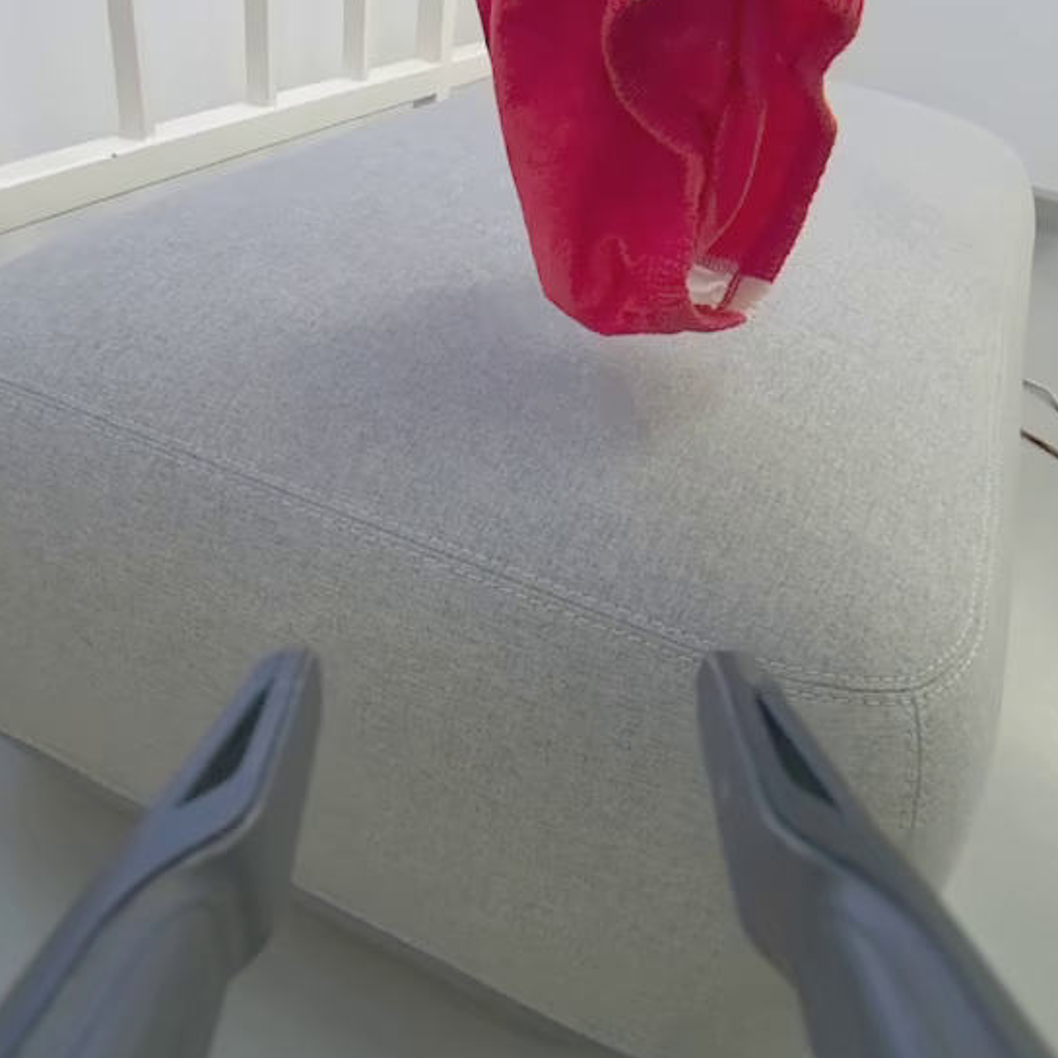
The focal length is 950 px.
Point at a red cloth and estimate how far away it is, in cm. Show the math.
Position in the image: (670, 131)
Edge pixels: (507, 146), (831, 146)
Apparent span = 831 - 507 = 324 px
Real span ≈ 11.1 cm
Distance = focal length × real span / apparent span = 950 × 11.1 / 324 = 32.5 cm
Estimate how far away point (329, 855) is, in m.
0.432
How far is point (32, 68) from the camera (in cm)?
91.0
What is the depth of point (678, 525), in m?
0.350
